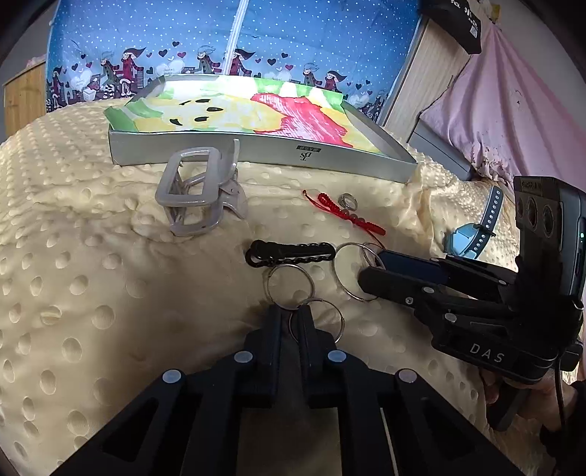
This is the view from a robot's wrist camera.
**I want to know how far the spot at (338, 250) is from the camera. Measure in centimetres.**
15.3 cm

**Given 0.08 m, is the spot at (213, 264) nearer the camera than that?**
no

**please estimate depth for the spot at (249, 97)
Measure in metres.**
0.334 m

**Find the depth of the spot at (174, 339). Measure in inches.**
3.0 in

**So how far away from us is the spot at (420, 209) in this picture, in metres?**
0.255 m

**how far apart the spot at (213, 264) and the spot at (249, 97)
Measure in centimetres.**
33.8 cm

